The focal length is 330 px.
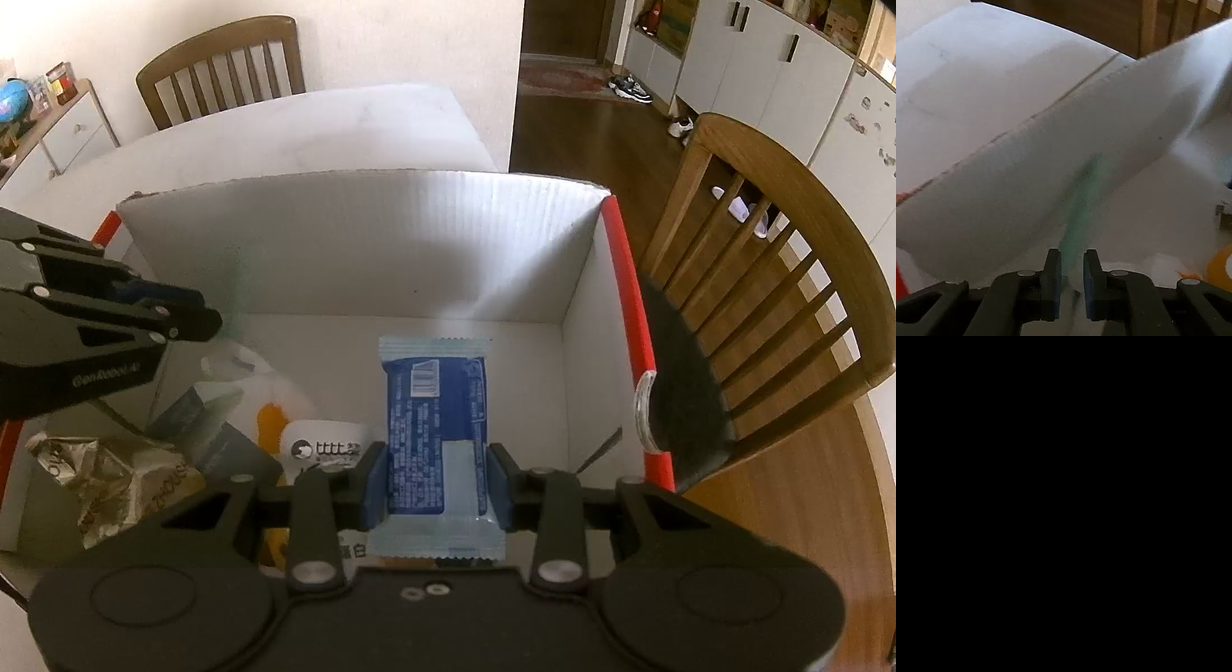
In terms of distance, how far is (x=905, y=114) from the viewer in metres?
0.321

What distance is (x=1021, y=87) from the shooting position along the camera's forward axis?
322 mm

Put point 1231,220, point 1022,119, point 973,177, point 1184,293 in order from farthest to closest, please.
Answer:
1. point 1022,119
2. point 1231,220
3. point 973,177
4. point 1184,293

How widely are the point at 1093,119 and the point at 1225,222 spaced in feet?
0.435

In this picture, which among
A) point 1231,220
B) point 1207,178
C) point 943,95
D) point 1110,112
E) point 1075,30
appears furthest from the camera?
point 1075,30

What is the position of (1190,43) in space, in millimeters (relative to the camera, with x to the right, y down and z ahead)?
(74, -74, 173)

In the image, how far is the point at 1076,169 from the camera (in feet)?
0.635

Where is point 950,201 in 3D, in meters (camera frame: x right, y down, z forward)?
(-0.053, 0.015, 0.144)

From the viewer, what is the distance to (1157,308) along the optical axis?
75mm

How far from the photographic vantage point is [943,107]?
0.320m

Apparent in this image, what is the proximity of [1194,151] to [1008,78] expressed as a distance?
0.201 meters

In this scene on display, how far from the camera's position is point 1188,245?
21.5cm

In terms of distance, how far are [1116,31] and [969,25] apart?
1383 millimetres

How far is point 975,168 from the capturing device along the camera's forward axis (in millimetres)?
141

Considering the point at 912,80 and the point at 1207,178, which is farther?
the point at 912,80

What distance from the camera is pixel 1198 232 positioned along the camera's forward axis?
0.219 m

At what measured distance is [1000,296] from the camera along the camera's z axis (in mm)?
83

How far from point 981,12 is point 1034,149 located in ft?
1.153

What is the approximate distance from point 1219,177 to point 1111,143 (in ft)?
0.353

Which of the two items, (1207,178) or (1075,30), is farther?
(1075,30)

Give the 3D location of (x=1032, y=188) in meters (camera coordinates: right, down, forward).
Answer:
(-0.017, 0.011, 0.178)

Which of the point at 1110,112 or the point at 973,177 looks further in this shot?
the point at 1110,112

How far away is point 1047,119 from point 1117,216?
0.365 feet
